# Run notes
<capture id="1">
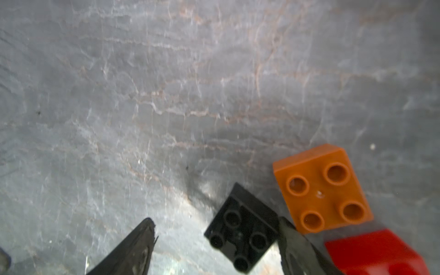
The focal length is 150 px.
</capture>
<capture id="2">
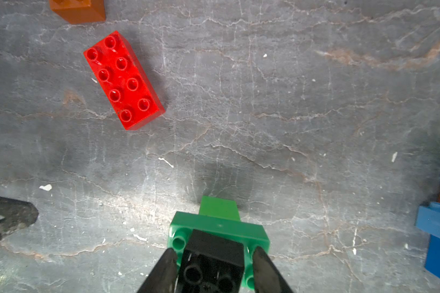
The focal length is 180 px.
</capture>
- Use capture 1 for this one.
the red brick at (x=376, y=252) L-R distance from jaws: right 7.6 centimeters
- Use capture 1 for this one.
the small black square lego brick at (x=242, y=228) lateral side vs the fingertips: right
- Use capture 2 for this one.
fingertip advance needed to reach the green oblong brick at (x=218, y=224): 2.3 centimeters
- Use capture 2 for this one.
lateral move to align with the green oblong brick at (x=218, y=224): right 0.2 centimeters
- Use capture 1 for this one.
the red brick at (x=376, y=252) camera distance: 7.3 centimeters
